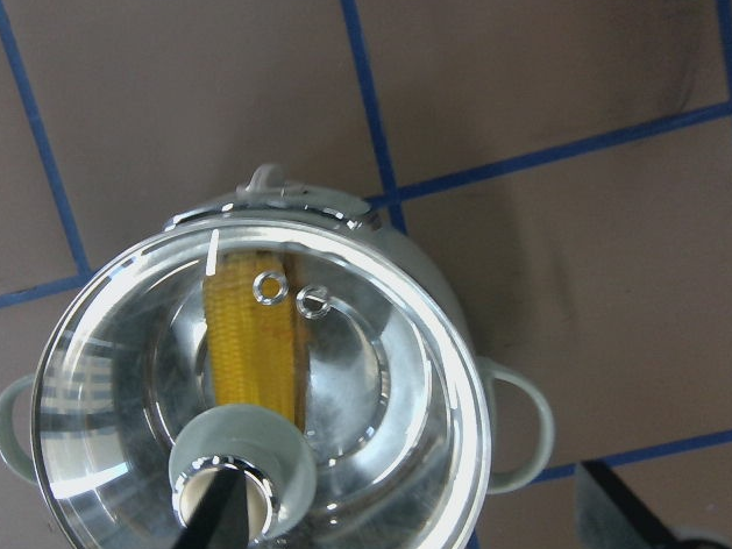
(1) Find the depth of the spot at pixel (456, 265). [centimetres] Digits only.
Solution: 39.3
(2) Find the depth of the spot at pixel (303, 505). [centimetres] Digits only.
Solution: 24.0
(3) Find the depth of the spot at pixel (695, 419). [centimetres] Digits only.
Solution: 40.3
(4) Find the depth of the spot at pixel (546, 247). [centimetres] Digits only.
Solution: 38.6
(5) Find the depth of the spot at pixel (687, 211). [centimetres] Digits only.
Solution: 37.6
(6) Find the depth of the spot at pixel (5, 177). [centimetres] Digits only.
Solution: 40.0
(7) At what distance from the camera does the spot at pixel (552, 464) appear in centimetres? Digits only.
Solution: 41.7
